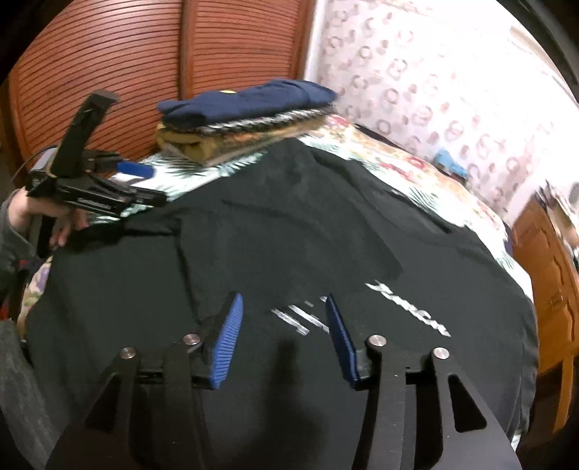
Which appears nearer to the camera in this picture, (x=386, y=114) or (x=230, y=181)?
(x=230, y=181)

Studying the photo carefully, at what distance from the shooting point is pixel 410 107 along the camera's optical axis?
1.417m

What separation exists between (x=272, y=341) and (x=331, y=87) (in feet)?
7.413

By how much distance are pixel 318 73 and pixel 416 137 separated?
3.619 feet

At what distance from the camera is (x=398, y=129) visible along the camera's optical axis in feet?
5.240

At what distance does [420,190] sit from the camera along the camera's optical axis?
31.7 cm

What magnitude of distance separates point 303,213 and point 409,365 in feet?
0.602

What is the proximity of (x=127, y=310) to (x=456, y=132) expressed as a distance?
214.4 cm

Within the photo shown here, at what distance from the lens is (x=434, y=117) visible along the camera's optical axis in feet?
4.368

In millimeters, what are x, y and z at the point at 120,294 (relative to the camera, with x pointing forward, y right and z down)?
(147, -136, 45)

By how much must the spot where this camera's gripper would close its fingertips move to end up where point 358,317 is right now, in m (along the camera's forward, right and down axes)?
(0.034, 0.059, 0.025)

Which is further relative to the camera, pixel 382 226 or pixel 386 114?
pixel 386 114

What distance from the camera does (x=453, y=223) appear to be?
27.0cm

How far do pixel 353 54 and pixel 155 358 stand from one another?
226.4 cm

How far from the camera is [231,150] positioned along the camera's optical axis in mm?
298

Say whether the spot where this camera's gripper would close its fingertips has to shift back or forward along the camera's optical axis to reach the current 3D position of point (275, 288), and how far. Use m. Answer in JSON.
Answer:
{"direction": "forward", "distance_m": 0.044}

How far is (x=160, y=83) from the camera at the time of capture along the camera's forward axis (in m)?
0.580

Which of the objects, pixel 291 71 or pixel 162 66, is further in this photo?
pixel 291 71

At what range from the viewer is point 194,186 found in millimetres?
255

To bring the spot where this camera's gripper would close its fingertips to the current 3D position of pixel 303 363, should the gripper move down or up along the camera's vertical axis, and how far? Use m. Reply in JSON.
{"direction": "down", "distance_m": 0.048}

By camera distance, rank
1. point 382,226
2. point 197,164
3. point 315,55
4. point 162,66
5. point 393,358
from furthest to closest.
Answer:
point 315,55
point 162,66
point 197,164
point 382,226
point 393,358

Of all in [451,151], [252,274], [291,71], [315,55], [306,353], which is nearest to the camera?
[306,353]

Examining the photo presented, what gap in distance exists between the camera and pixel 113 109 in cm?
49.7

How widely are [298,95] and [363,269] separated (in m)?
0.306

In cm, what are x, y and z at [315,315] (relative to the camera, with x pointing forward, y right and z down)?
(16.1, 2.4, 5.7)

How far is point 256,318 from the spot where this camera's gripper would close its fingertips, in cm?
3.9

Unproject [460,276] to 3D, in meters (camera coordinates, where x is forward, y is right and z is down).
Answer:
(0.197, 0.207, 0.042)
